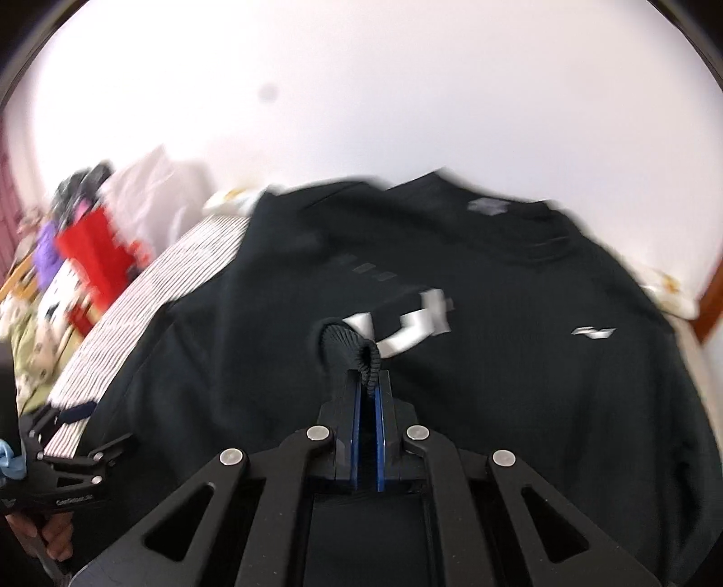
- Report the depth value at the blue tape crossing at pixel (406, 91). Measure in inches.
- Blue tape crossing not visible
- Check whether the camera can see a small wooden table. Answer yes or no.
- No
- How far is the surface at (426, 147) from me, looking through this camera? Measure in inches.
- 14.5 in
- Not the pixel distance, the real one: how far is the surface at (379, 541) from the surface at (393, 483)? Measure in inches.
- 4.8 in
